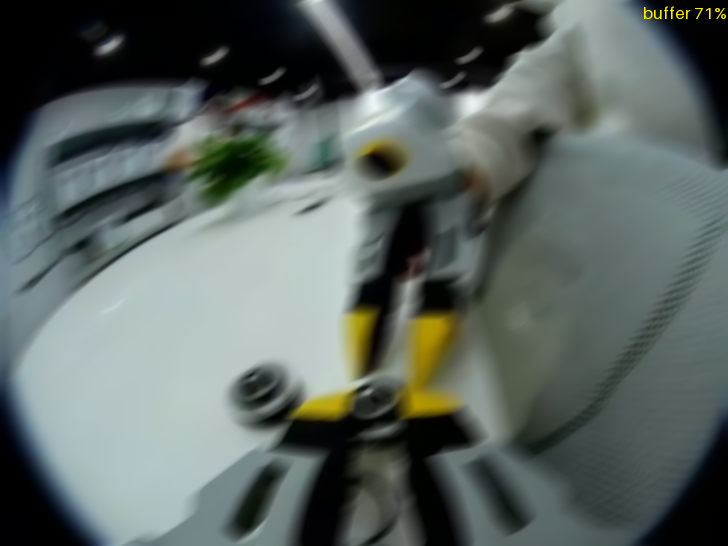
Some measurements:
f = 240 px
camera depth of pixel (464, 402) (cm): 13.1
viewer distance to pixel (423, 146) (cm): 12.3
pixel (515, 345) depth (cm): 17.2
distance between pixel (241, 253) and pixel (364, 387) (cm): 37.3
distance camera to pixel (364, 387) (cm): 12.8
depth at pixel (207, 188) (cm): 62.7
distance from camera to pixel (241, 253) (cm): 39.8
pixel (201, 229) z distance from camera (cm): 68.2
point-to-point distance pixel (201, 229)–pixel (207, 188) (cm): 14.6
